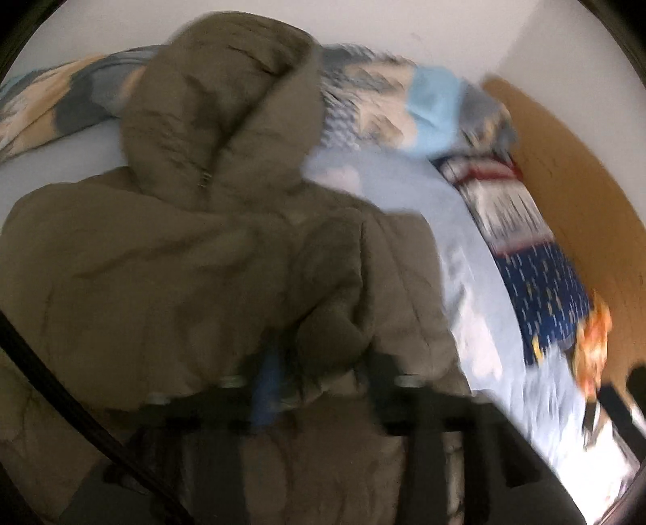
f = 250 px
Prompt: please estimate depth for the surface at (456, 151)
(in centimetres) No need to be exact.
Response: Depth: 52cm.

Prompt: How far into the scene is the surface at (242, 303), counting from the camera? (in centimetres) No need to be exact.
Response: 20cm from the camera.

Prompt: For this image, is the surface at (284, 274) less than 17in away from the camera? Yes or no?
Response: yes

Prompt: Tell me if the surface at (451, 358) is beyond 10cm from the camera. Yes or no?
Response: yes

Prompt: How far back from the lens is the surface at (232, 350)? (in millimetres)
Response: Roughly 173mm from the viewpoint.

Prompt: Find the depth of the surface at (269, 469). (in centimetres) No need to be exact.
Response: Approximately 13cm.

